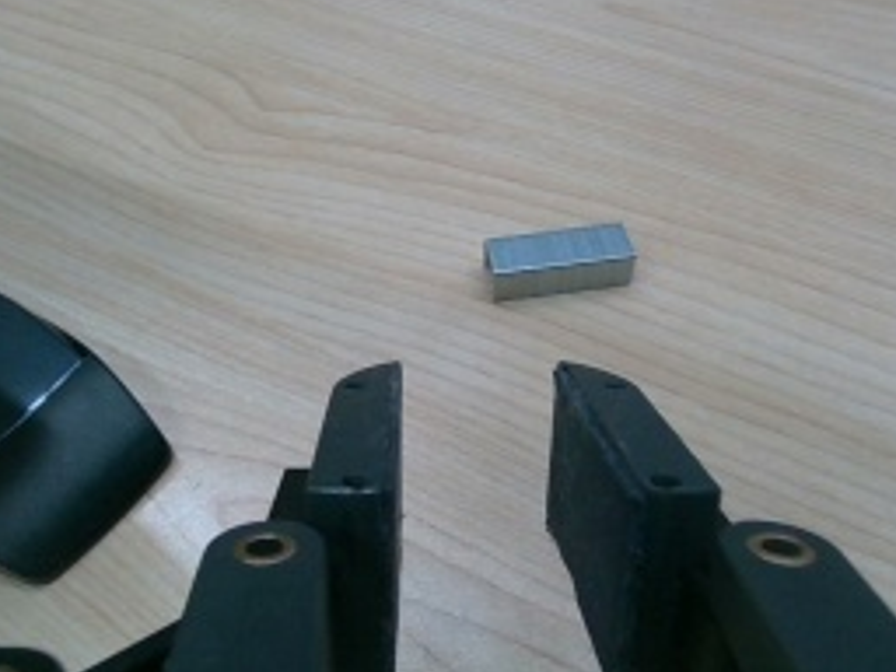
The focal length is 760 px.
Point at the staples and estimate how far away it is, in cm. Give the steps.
Location: (561, 260)
Edges: (484, 270), (634, 252)
Span in pixels = sqrt((634 - 484)**2 + (270 - 252)**2) = 151 px
Real span ~ 3.6 cm
Distance from the camera = focal length * real span / span in pixels = 760 * 3.6 / 151 = 18.1 cm
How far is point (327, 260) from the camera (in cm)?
20.1
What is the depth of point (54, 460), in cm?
15.5
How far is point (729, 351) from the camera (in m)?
0.174
